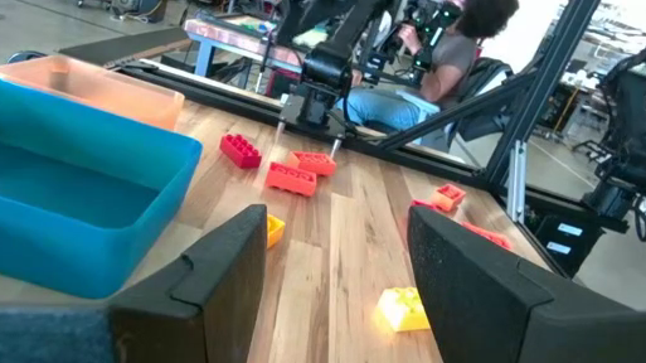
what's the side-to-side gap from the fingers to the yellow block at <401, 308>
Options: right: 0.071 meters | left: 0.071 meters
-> right: 0.071 meters
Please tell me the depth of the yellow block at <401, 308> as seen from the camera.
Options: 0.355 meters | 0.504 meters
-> 0.355 meters
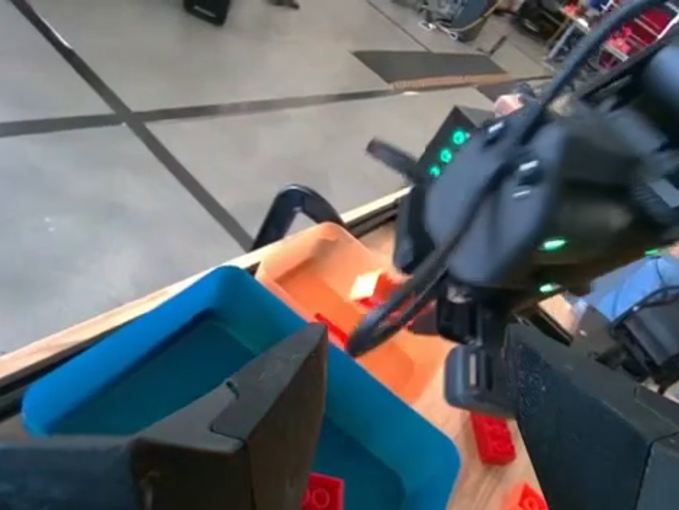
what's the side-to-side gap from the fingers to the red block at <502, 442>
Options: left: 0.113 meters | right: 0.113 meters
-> right: 0.113 meters
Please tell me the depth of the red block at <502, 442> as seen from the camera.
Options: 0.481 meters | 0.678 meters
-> 0.481 meters
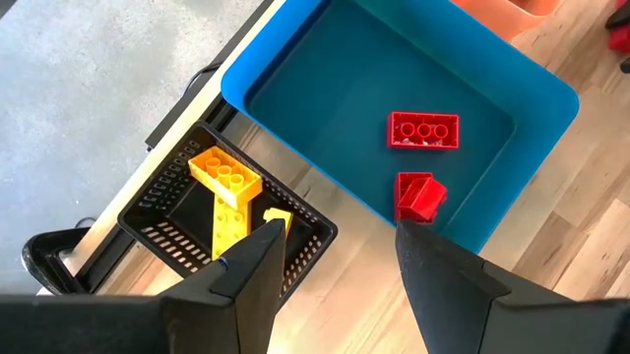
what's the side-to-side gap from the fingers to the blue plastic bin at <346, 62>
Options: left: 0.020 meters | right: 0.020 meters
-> right: 0.020 meters
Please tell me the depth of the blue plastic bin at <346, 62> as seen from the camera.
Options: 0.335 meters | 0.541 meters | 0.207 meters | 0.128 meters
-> 0.335 meters
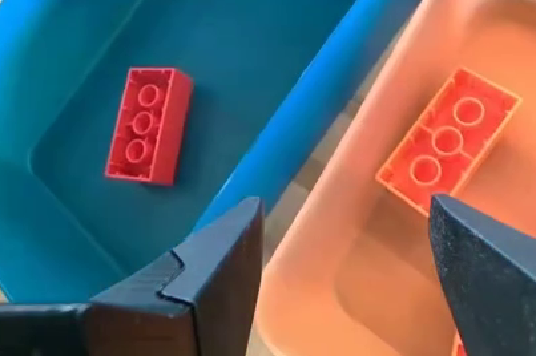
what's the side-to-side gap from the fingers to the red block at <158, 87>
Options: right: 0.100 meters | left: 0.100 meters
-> left: 0.100 meters
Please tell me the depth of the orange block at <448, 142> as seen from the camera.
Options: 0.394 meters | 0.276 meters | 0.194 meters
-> 0.194 meters
